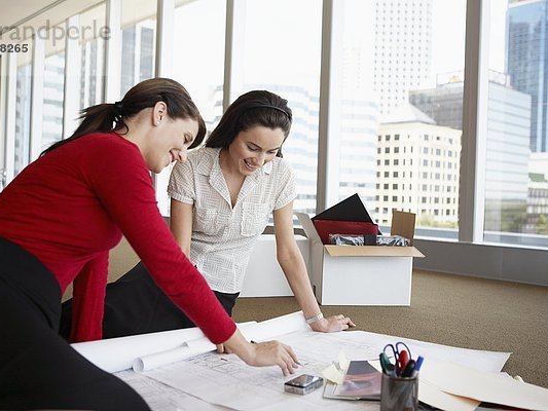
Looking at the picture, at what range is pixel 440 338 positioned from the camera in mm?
2295

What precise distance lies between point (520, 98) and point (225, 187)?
9.17 feet

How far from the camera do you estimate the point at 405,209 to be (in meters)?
4.71

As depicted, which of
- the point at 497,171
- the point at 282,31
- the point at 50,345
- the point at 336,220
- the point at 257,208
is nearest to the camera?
the point at 50,345

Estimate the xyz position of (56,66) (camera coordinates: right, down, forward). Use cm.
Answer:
(-379, -242, 1050)

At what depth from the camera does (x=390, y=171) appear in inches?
188

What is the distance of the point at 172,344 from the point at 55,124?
31.9ft

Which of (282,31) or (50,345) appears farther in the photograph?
(282,31)

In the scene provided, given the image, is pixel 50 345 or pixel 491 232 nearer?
pixel 50 345

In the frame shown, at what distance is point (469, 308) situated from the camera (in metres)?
2.92

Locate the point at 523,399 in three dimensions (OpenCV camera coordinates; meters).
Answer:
(0.53, 0.41, 1.30)

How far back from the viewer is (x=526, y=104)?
4.01m

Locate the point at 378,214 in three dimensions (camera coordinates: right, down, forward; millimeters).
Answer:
(846, 71, 4891)

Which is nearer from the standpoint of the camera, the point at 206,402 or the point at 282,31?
the point at 206,402

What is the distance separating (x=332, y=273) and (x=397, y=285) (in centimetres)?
32

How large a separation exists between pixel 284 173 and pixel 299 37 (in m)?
3.75

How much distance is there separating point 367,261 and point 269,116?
128 centimetres

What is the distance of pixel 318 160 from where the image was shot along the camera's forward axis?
200 inches

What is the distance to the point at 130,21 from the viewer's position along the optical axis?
318 inches

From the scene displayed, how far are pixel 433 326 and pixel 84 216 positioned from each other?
1.79 meters

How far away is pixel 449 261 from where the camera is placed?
4.15 m

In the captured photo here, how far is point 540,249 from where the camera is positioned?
3748 mm

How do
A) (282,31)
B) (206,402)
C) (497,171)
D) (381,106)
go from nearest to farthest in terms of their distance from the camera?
(206,402) < (497,171) < (381,106) < (282,31)
